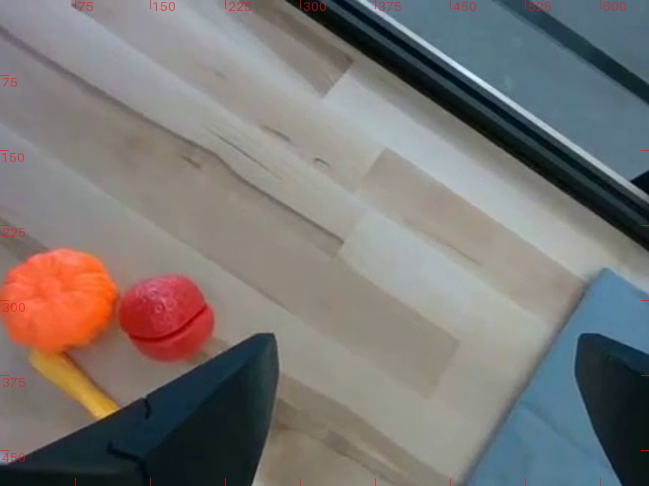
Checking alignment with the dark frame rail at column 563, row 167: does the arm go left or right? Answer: The dark frame rail at column 563, row 167? right.
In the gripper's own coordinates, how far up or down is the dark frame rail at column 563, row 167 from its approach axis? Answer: 0.001 meters up in the tool frame.
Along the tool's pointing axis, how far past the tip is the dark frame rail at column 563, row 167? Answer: Roughly 0.262 meters ahead of the tips.
